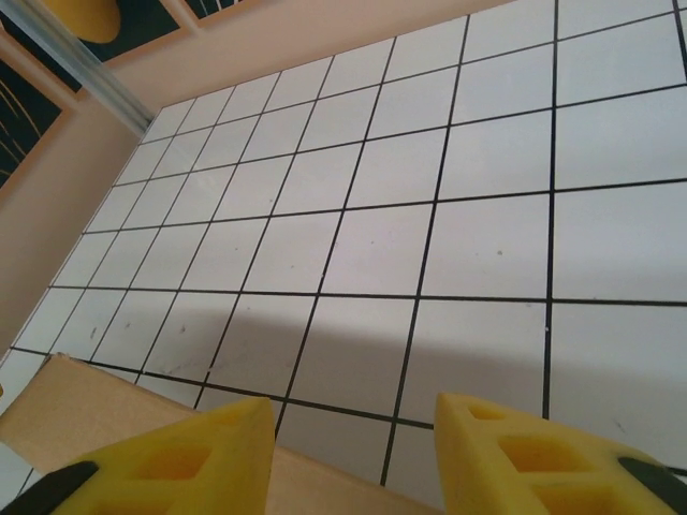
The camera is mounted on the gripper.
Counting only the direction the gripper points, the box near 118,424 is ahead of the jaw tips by 3.1 in.
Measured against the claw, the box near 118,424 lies left.
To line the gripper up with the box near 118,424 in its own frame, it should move 4.4 in left and 3.5 in down.
